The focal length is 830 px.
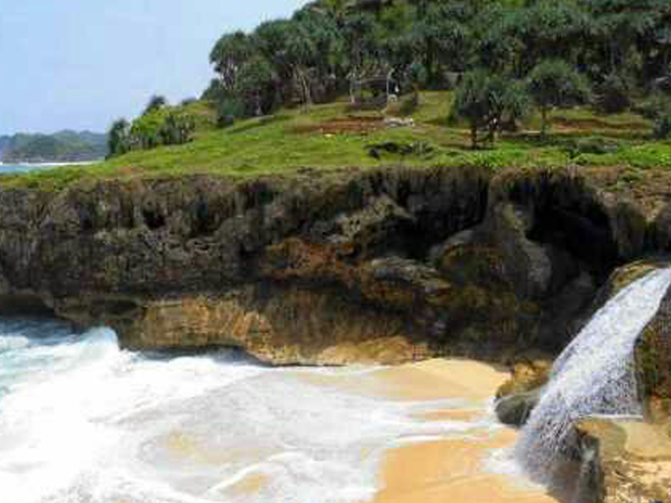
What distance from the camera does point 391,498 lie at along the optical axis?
769 inches

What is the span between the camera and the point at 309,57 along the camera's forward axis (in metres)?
69.9

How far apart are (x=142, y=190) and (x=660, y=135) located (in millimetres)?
28773

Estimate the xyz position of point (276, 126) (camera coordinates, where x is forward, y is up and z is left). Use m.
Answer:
(61.74, 9.25, 4.34)

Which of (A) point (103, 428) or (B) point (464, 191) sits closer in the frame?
(A) point (103, 428)

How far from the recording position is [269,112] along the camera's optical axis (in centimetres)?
7653

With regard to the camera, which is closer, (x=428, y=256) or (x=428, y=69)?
(x=428, y=256)

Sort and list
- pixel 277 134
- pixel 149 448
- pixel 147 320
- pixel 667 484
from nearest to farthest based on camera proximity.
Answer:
1. pixel 667 484
2. pixel 149 448
3. pixel 147 320
4. pixel 277 134

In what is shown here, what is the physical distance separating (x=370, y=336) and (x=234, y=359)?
5619 mm

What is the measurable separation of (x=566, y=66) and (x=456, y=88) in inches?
450

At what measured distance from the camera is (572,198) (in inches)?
1156

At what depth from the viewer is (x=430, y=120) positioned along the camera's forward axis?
60.2 m

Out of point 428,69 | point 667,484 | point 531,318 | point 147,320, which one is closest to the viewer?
point 667,484

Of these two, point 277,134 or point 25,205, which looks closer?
point 25,205

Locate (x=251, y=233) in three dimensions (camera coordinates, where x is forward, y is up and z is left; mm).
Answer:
(34404, 728, 3482)

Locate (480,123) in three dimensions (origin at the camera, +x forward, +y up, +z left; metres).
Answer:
(45.65, 7.02, -7.92)

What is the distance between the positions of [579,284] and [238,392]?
12390 mm

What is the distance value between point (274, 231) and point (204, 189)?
417 centimetres

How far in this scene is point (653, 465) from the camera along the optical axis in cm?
1587

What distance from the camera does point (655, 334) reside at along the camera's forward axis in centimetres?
1927

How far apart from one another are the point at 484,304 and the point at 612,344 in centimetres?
950

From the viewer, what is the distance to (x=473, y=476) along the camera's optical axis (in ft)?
65.7

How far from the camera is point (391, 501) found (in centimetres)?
1939
